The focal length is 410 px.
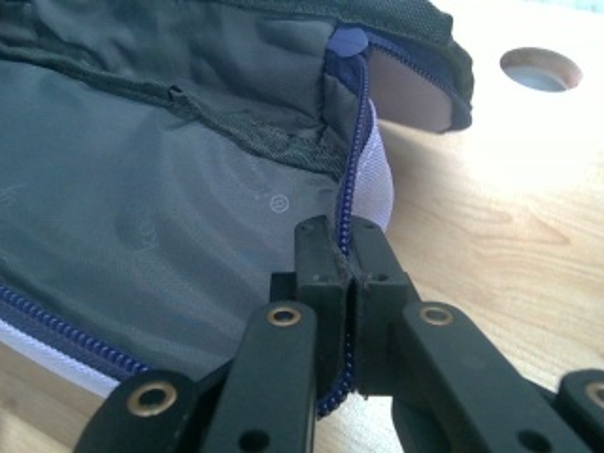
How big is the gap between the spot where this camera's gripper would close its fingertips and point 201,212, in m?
0.054

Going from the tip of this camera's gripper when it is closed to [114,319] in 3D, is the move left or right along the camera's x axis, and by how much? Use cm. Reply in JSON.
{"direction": "left", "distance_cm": 6.2}

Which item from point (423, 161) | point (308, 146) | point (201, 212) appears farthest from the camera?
point (423, 161)

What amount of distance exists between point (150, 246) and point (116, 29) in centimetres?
11.3

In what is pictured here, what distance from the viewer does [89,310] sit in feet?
0.388

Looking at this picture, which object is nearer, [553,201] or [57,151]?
[57,151]

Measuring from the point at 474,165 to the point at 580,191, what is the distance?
2.01 inches

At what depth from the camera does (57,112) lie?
0.175m

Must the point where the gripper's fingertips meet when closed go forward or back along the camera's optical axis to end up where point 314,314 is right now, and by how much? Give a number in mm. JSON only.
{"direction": "back", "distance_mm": 41}

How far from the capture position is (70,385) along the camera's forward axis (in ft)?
0.503

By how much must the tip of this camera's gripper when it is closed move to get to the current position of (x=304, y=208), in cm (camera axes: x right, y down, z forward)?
(-0.7, -1.3, 3.2)

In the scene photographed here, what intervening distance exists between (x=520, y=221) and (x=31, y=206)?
206 millimetres

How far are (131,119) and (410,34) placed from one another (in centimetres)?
11.8

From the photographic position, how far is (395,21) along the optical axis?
14.7 cm

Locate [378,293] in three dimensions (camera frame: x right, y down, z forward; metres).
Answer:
(0.014, 0.013, 0.077)

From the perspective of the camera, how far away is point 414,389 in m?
0.070

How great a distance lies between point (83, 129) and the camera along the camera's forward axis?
17.1 centimetres

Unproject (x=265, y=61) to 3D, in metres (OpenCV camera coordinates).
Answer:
(-0.015, -0.067, 0.165)

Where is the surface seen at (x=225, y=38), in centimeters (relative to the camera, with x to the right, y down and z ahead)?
(-3.2, -7.8, 16.9)

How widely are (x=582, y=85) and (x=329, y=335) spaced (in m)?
0.263

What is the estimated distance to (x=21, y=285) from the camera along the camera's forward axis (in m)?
0.125

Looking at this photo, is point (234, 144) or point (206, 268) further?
point (234, 144)

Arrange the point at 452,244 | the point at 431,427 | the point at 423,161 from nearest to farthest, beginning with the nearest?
the point at 431,427 → the point at 452,244 → the point at 423,161

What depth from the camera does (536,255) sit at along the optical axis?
0.182 m

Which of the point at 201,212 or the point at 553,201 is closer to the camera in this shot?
the point at 201,212

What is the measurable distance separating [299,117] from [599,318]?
0.480 ft

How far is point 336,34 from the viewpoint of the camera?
6.02 inches
